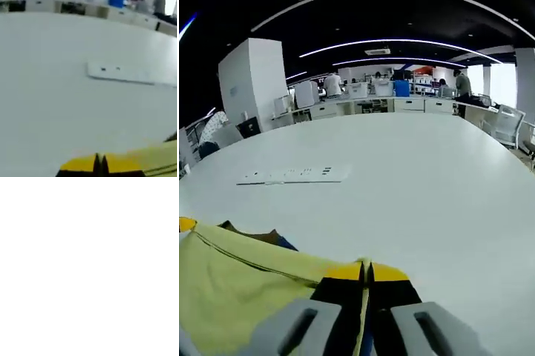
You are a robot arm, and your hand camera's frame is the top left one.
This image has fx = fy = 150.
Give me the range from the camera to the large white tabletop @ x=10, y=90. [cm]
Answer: 18.9 centimeters
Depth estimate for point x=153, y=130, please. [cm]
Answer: 17.1 centimeters
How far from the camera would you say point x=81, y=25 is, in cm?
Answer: 53.3 centimeters
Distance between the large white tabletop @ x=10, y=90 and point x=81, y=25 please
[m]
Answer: 0.429 meters
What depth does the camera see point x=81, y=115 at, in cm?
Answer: 17.5 centimeters
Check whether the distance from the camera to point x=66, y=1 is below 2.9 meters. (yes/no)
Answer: yes
